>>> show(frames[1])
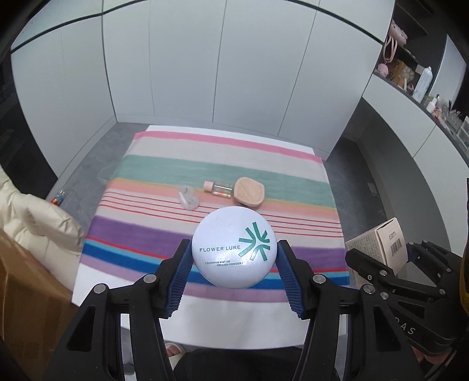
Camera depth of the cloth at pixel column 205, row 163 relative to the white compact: farther.
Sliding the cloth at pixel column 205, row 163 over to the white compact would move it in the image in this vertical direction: down.
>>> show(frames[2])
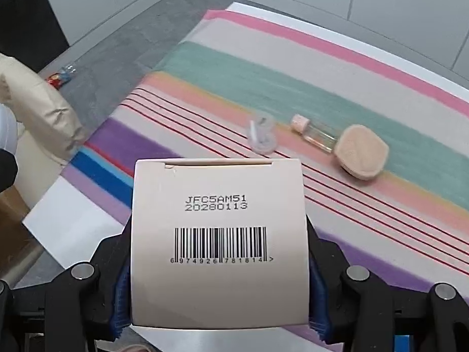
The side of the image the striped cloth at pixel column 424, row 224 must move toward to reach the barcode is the left.
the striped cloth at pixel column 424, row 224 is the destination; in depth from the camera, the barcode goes farther
